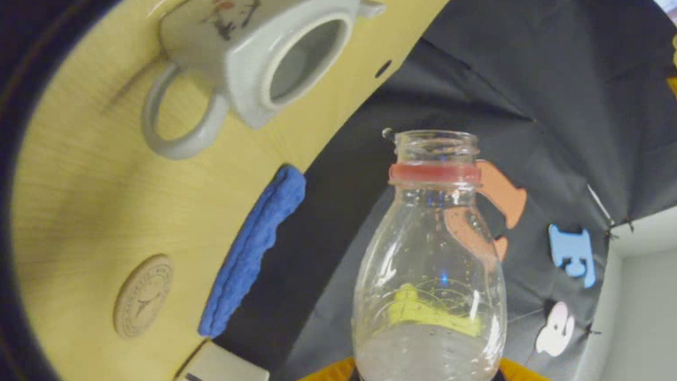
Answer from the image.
Looking through the camera, point [527, 158] is about 32.6 inches away.
Point [551, 268] lies at roughly 30.5 inches from the camera.
Ranking point [283, 268] and point [480, 369] by depth, the farther comes out as point [283, 268].
The distance from the camera to point [514, 353] is 24.5 inches.
